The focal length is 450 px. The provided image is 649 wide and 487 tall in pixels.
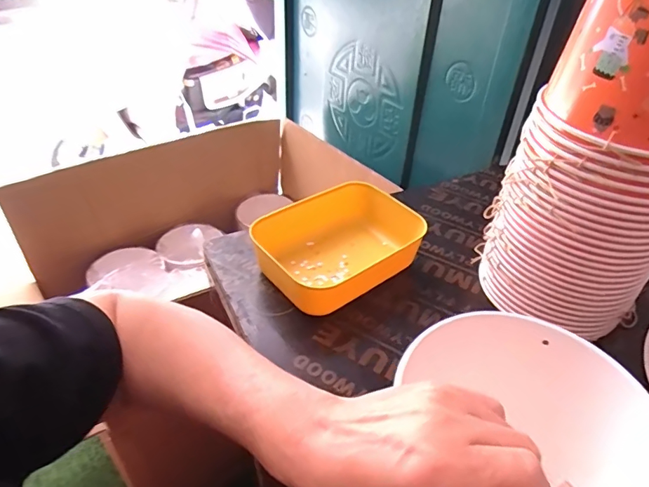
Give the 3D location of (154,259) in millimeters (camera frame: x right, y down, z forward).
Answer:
(-414, 40, 1118)

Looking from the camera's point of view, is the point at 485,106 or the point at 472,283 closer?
the point at 472,283

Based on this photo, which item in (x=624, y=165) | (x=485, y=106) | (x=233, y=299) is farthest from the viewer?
(x=485, y=106)

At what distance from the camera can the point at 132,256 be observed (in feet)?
3.739

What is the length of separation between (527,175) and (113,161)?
36.06 inches

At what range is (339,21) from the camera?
1.054 meters

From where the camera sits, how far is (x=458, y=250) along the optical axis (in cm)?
60.1

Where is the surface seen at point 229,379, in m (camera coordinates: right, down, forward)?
(-0.058, 0.083, 0.279)

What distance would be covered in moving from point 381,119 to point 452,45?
0.232m

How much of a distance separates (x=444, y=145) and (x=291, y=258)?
0.464 m

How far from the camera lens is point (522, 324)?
1.091ft

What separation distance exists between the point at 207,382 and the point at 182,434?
2.302ft

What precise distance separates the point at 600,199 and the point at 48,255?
1179 millimetres

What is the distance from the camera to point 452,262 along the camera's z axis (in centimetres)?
58.2

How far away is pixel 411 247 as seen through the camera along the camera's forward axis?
524 mm

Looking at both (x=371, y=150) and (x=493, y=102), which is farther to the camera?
(x=371, y=150)

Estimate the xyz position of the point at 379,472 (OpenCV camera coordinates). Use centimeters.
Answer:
(2.4, 9.9, 19.5)

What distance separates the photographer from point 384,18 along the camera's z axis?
0.929m

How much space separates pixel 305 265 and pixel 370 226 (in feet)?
0.371

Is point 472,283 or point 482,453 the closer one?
point 482,453

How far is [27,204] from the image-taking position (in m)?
1.023

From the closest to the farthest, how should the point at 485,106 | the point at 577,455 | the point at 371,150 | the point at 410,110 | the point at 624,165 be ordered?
1. the point at 577,455
2. the point at 624,165
3. the point at 485,106
4. the point at 410,110
5. the point at 371,150

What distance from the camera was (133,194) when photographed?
43.40 inches
